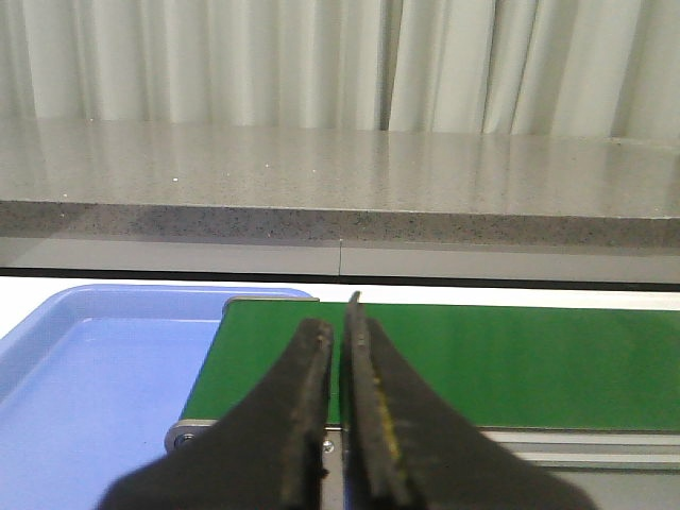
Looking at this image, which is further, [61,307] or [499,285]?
[499,285]

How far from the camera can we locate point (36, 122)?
1.060m

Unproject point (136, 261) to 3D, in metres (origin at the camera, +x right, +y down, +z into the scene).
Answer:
(-0.248, 0.037, 0.634)

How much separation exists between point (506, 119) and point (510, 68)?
0.100 meters

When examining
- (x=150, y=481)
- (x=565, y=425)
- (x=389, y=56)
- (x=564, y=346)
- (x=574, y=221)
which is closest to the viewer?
(x=150, y=481)

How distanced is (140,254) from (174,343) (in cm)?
17.7

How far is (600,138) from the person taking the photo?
43.24 inches

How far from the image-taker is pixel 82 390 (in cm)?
42.5

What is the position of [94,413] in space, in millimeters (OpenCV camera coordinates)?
(-188, 139, 399)

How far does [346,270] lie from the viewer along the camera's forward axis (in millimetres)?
636

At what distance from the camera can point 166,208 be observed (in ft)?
1.974

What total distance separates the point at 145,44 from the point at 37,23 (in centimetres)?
19.9

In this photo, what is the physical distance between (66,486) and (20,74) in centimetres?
95.2

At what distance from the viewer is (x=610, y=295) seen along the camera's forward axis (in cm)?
61.4

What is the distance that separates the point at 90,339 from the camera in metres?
0.498

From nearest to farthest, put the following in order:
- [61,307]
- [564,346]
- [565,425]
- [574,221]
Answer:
[565,425], [564,346], [61,307], [574,221]

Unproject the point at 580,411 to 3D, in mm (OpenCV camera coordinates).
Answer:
(145, 109, 319)

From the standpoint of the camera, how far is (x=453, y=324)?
41.4 cm

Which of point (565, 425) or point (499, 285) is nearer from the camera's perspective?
point (565, 425)

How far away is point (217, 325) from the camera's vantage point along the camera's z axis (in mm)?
529

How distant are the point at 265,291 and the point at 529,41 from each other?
31.07 inches

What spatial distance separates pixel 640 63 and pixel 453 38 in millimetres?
399

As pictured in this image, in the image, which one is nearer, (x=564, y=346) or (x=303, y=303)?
(x=564, y=346)
